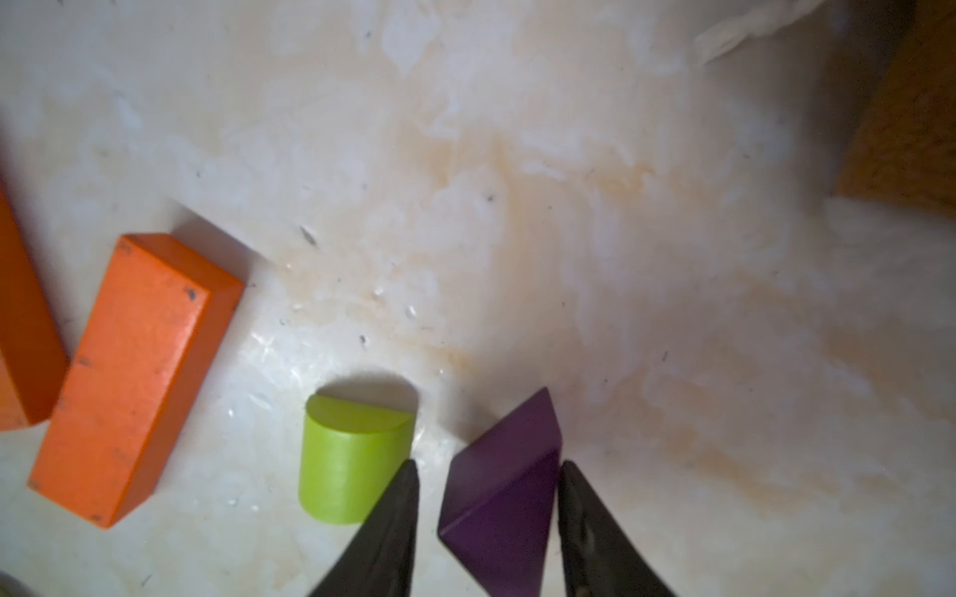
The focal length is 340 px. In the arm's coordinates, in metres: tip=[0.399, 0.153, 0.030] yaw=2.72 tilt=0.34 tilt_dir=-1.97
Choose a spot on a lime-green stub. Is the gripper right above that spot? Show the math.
Lime-green stub: pixel (356, 438)
Going straight down, the gripper lands at: (480, 486)
Gap right in the image: about -0.037 m
Gap up in the image: about 0.010 m
Image right, in the arm's axes = (cos(yaw), sin(yaw)) = (cos(2.72), sin(2.72)) = (-0.912, 0.409)
Image up, in the arm's axes = (-sin(yaw), cos(yaw)) = (-0.409, -0.912)
Move = gap right * image right + gap up * image up = -0.037 * (-0.912, 0.409) + 0.010 * (-0.409, -0.912) = (0.030, -0.024) m
New position = tip + move = (0.399, 0.153) + (0.030, -0.024) = (0.429, 0.129) m
Distance to move = sqrt(0.030^2 + (-0.024)^2) = 0.038 m
Lined up (within 0.02 m)? 0.038 >= 0.02, so no
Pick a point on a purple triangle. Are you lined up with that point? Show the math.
Purple triangle: pixel (502, 473)
Going straight down, the gripper lands at: (480, 486)
Gap right in the image: about 0.006 m
Gap up in the image: about 0.006 m
Image right, in the arm's axes = (cos(yaw), sin(yaw)) = (cos(2.72), sin(2.72)) = (-0.912, 0.409)
Image up, in the arm's axes = (-sin(yaw), cos(yaw)) = (-0.409, -0.912)
Move = gap right * image right + gap up * image up = 0.006 * (-0.912, 0.409) + 0.006 * (-0.409, -0.912) = (-0.008, -0.003) m
New position = tip + move = (0.399, 0.153) + (-0.008, -0.003) = (0.391, 0.150) m
Distance to move = sqrt((-0.008)^2 + (-0.003)^2) = 0.009 m
Lined up (within 0.02 m)? 0.009 < 0.02, so yes
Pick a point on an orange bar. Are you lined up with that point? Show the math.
Orange bar: pixel (167, 299)
Going straight down, the gripper lands at: (480, 486)
Gap right in the image: about -0.092 m
Gap up in the image: about 0.049 m
Image right, in the arm's axes = (cos(yaw), sin(yaw)) = (cos(2.72), sin(2.72)) = (-0.912, 0.409)
Image up, in the arm's axes = (-sin(yaw), cos(yaw)) = (-0.409, -0.912)
Move = gap right * image right + gap up * image up = -0.092 * (-0.912, 0.409) + 0.049 * (-0.409, -0.912) = (0.064, -0.082) m
New position = tip + move = (0.399, 0.153) + (0.064, -0.082) = (0.463, 0.071) m
Distance to move = sqrt(0.064^2 + (-0.082)^2) = 0.104 m
Lined up (within 0.02 m)? 0.104 >= 0.02, so no
